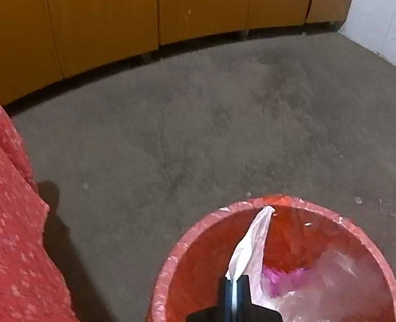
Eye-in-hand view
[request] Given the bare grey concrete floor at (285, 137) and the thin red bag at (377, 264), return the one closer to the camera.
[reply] the thin red bag
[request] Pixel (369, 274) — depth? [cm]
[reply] 30.1 cm
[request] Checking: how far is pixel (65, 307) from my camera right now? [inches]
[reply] 12.9 in
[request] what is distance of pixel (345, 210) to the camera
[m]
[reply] 0.674 m
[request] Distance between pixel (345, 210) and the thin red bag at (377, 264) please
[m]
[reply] 0.414 m
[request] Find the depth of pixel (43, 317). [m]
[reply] 0.224 m
